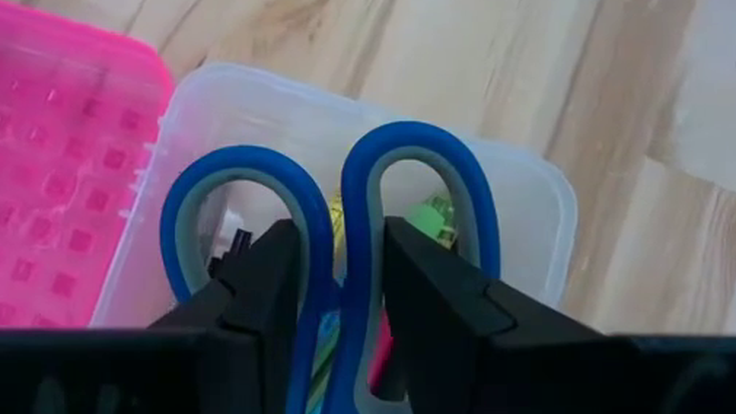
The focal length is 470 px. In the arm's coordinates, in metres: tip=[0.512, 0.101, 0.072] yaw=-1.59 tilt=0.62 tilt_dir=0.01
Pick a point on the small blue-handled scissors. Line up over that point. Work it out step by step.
Small blue-handled scissors: pixel (405, 140)
Where the gripper would land: (343, 242)
Offset right in the picture: about 0.013 m
Offset up in the picture: about 0.019 m
Picture right, in the arm's axes = (cos(yaw), sin(yaw)) = (cos(-1.59), sin(-1.59)) = (-0.019, -1.000)
Picture up, in the arm's axes = (-sin(yaw), cos(yaw)) = (1.000, -0.019)
Move = offset right * picture right + offset up * picture up = 0.013 * (-0.019, -1.000) + 0.019 * (1.000, -0.019) = (0.019, -0.013) m
New position = tip + move = (0.512, 0.101) + (0.019, -0.013) = (0.531, 0.088) m
Distance to move = sqrt(0.019^2 + (-0.013)^2) = 0.023 m
Already lined up (within 0.02 m)? 0.023 >= 0.02, so no
